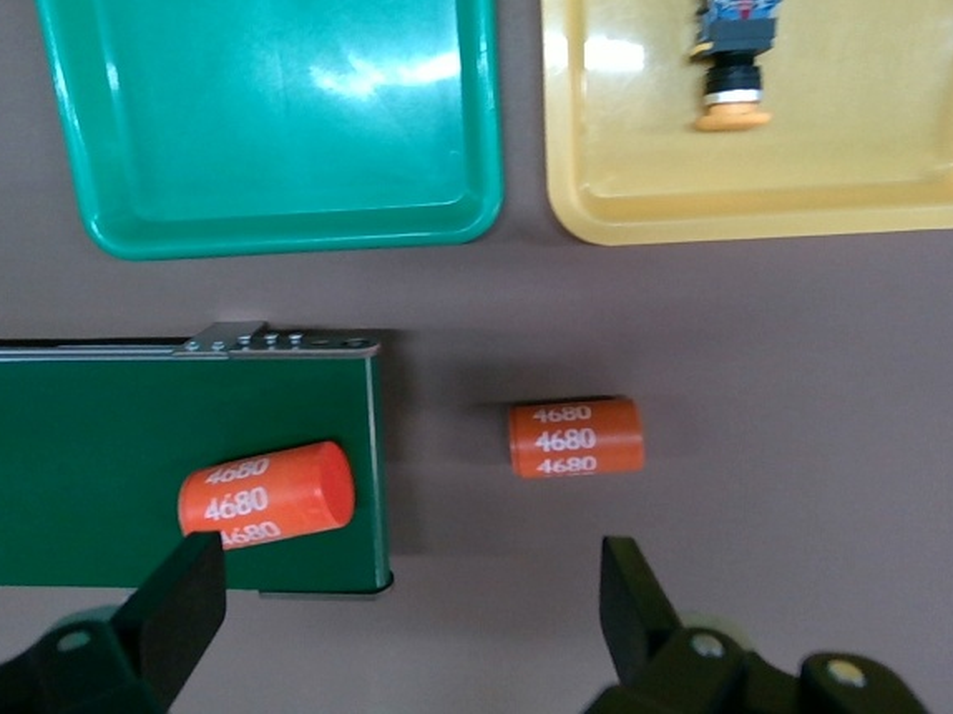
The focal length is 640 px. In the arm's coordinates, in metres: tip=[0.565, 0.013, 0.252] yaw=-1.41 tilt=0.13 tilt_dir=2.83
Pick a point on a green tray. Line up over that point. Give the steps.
Green tray: at (278, 82)
Going straight down, the gripper lands at: (463, 318)
Error right in the picture ≈ -0.108 m
Error up in the picture ≈ 0.145 m
Picture right, in the arm's axes = (cos(yaw), sin(yaw)) = (cos(-1.41), sin(-1.41)) = (0.160, -0.987)
Picture up, in the arm's axes = (-sin(yaw), cos(yaw)) = (0.987, 0.160)
Move = error right × picture right + error up × picture up = -0.108 × (0.160, -0.987) + 0.145 × (0.987, 0.160) = (0.126, 0.130) m
New position = tip + move = (0.565, 0.013) + (0.126, 0.130) = (0.691, 0.143) m
Distance to move = √(0.126² + 0.130²) = 0.181 m
Lined up before moving (within 0.02 m)? 0.181 ≥ 0.02, so no
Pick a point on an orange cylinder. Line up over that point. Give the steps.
Orange cylinder: at (274, 497)
Going straight down, the gripper lands at: (463, 318)
Error right in the picture ≈ -0.096 m
Error up in the picture ≈ -0.074 m
Picture right, in the arm's axes = (cos(yaw), sin(yaw)) = (cos(-1.41), sin(-1.41)) = (0.160, -0.987)
Picture up, in the arm's axes = (-sin(yaw), cos(yaw)) = (0.987, 0.160)
Move = error right × picture right + error up × picture up = -0.096 × (0.160, -0.987) + (-0.074) × (0.987, 0.160) = (-0.088, 0.083) m
New position = tip + move = (0.565, 0.013) + (-0.088, 0.083) = (0.477, 0.096) m
Distance to move = √((-0.088)² + 0.083²) = 0.121 m
Lined up before moving (within 0.02 m)? 0.121 ≥ 0.02, so no
